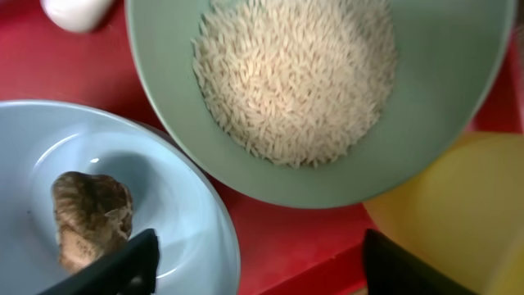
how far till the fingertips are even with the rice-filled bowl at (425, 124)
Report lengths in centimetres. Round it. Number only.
3
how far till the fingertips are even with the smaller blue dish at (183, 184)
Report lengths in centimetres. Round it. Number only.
4
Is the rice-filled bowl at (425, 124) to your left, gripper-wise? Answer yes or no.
no
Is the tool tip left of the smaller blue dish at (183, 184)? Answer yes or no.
no
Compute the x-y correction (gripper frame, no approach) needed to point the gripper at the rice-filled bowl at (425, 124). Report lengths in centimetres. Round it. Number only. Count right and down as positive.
[6, -4]
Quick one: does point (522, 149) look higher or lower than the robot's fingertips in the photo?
higher
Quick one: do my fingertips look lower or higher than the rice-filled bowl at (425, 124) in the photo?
lower
